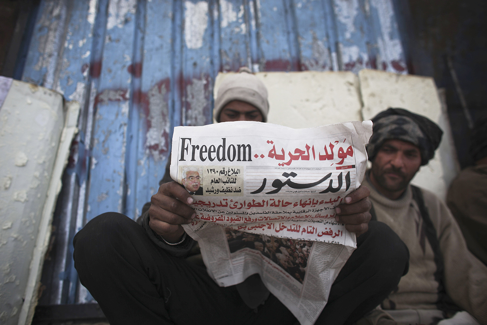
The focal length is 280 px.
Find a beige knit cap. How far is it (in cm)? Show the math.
Position in the image: (242, 92)
Endpoints: (216, 95), (267, 89)
Size in the image = √((267 − 216)² + (95 − 89)²) = 51 px
Actual size ≈ 18.2 cm
Distance from the camera = focal length × actual size ÷ size in the image = 280 × 18.2 ÷ 51 = 99.9 cm
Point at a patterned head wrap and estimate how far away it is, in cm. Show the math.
Position in the image: (404, 132)
Endpoints: (372, 127), (440, 137)
Size in the image = √((440 − 372)² + (137 − 127)²) = 69 px
Actual size ≈ 25.0 cm
Distance from the camera = focal length × actual size ÷ size in the image = 280 × 25.0 ÷ 69 = 101.4 cm
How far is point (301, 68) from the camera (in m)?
1.253
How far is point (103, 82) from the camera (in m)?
1.153
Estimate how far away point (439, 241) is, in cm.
96.4
